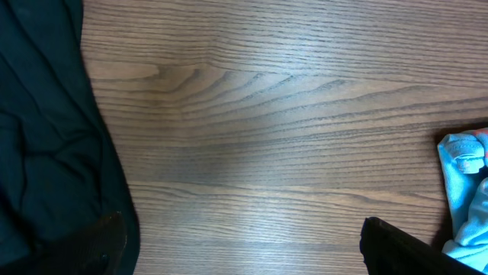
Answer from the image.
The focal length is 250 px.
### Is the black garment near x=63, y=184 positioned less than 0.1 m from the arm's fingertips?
no

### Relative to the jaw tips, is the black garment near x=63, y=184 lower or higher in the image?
higher

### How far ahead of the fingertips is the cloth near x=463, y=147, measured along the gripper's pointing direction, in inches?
5.7 in

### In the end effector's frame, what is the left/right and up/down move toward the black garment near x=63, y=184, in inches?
7.4 in left / 3.2 in down

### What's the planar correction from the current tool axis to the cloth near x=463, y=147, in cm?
21.7 cm right / 4.3 cm down

